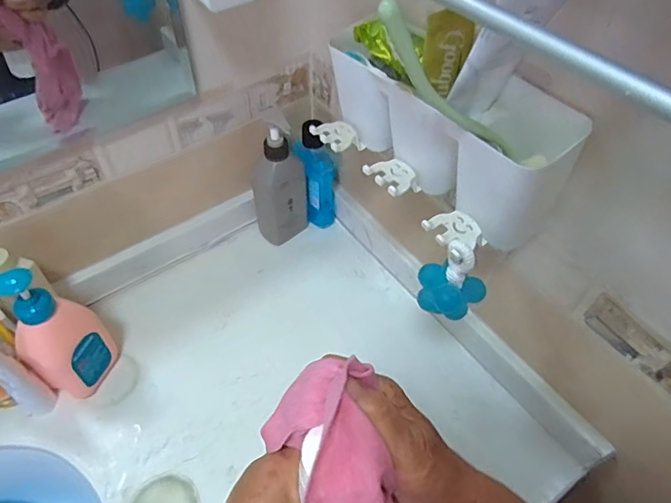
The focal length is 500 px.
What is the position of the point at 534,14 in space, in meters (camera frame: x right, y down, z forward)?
(0.134, -0.160, 0.344)

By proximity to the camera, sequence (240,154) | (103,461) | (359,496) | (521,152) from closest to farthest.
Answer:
1. (359,496)
2. (521,152)
3. (103,461)
4. (240,154)

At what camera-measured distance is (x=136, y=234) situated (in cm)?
65.5

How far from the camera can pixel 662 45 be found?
0.32 metres

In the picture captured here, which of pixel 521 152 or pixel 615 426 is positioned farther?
pixel 615 426

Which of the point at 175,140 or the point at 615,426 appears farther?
the point at 175,140

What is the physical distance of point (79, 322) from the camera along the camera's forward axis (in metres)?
0.54

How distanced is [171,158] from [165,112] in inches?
2.49

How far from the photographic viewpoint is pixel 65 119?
36.31 inches

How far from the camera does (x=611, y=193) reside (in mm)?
397

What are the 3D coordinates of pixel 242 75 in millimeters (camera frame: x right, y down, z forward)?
(-116, -219, 609)

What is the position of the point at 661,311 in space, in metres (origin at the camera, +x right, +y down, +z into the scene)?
(0.261, 0.048, 0.413)

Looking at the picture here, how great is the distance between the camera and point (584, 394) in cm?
53.5

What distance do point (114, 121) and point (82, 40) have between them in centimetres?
36.0

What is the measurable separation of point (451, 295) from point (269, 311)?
0.32 m

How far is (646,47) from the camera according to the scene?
1.080ft

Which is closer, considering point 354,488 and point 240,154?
point 354,488

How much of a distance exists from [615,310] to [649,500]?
22.5 cm

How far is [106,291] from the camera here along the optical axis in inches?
26.07

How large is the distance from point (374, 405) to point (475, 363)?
0.38 meters

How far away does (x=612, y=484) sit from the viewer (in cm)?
55.0

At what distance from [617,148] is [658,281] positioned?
11.3 cm

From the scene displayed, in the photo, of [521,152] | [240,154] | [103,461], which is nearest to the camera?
[521,152]
